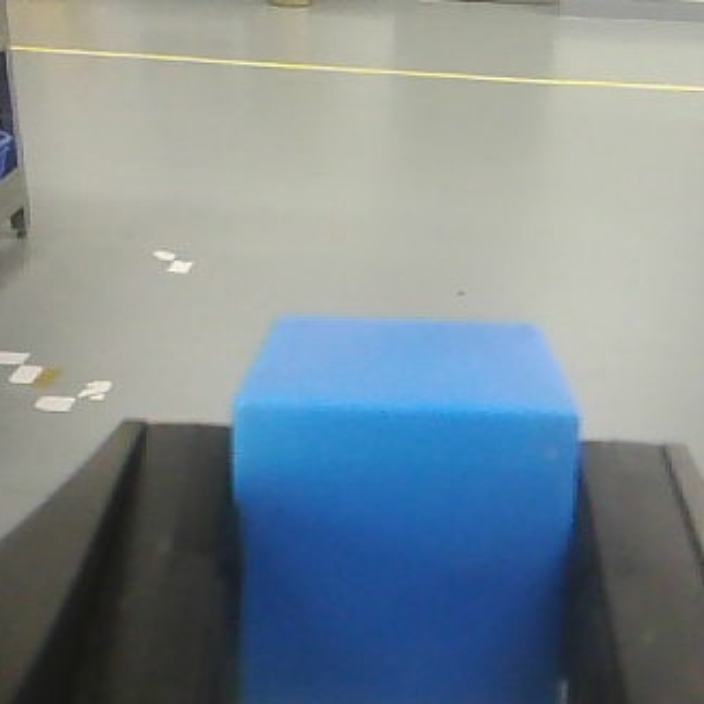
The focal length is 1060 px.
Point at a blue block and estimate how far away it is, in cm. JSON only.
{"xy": [410, 446], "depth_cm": 10.2}
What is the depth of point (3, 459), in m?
1.78
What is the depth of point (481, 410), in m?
0.10
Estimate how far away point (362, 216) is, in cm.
278.8
